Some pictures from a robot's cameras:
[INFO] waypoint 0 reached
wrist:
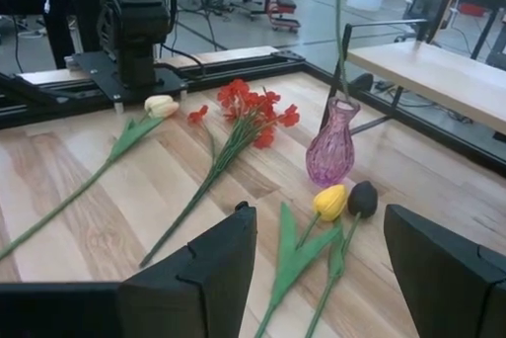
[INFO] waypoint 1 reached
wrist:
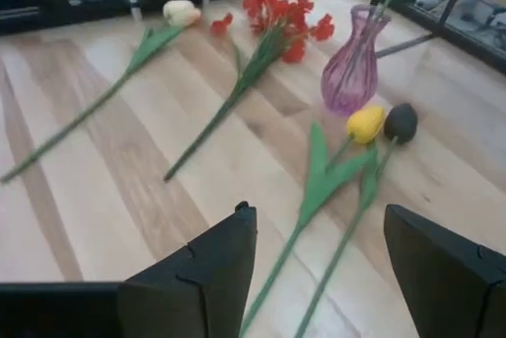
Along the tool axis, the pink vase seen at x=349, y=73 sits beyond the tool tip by 26.4 centimetres.
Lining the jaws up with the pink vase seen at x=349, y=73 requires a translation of 5.3 centimetres right and 2.3 centimetres up.
